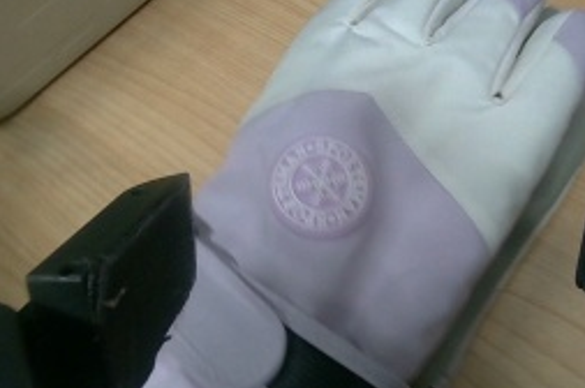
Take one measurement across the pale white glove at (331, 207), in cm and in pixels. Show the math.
Physical size ≈ 8.4 cm
Endpoints: (233, 148), (469, 289)
Size in pixels = √((469 - 233)² + (289 - 148)²) = 275 px
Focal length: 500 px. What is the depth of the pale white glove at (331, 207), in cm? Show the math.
Depth = focal length × physical size / size in pixels = 500 × 8.4 / 275 = 15.3 cm
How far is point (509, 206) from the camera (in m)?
0.145
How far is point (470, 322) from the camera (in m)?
0.172
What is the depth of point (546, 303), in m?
0.190
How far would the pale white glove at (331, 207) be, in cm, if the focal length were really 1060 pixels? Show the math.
Depth = focal length × physical size / size in pixels = 1060 × 8.4 / 275 = 32.4 cm
